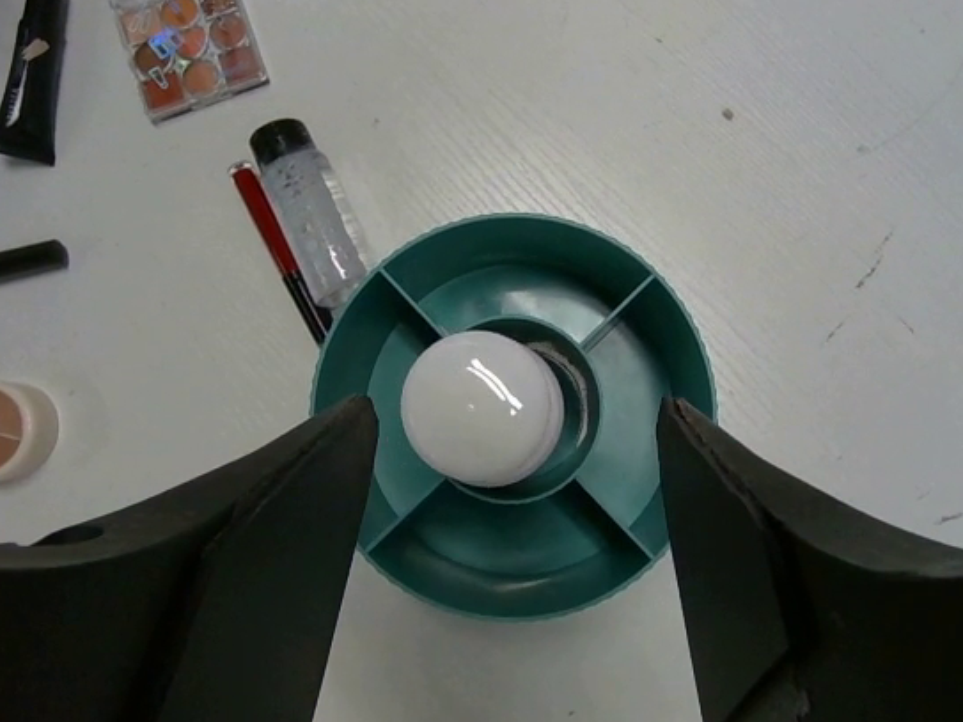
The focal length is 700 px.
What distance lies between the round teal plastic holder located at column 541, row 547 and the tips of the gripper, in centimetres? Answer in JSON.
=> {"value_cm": 17.9}
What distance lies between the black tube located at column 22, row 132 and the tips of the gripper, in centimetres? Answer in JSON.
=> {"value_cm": 35.2}
